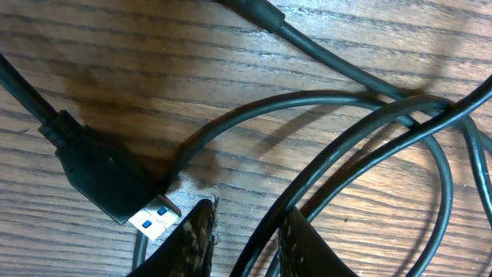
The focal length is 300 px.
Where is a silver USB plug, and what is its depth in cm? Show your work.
Pixel: (158, 216)
Edge pixels: (140, 230), (172, 203)
Apparent size = sqrt((172 - 140)^2 + (230 - 203)^2) = 42 px
Physical size ≈ 1.3 cm
Depth = focal length * physical size / apparent size = 300 * 1.3 / 42 = 9.3 cm
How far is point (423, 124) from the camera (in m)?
0.10
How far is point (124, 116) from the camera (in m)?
0.09
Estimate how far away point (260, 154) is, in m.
0.10
